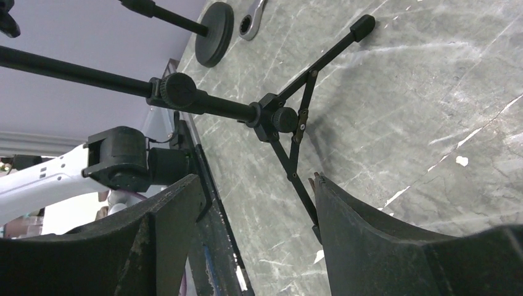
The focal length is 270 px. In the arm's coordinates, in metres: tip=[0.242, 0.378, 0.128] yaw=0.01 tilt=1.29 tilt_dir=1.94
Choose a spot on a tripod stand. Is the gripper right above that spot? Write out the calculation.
Tripod stand: at (277, 117)
Going straight down, the gripper lands at: (366, 191)
Offset right in the image ≈ -0.037 m
Offset up in the image ≈ 0.060 m
Image right, in the arm's axes = (cos(yaw), sin(yaw)) = (cos(0.01), sin(0.01)) = (1.000, 0.010)
Image up, in the arm's axes = (-sin(yaw), cos(yaw)) = (-0.010, 1.000)
Move = offset right × image right + offset up × image up = -0.037 × (1.000, 0.010) + 0.060 × (-0.010, 1.000) = (-0.038, 0.060) m
New position = tip + move = (0.242, 0.378) + (-0.038, 0.060) = (0.204, 0.438) m
Length of the move = √((-0.038)² + 0.060²) = 0.071 m
Lined up (within 0.02 m)? 0.071 ≥ 0.02, so no
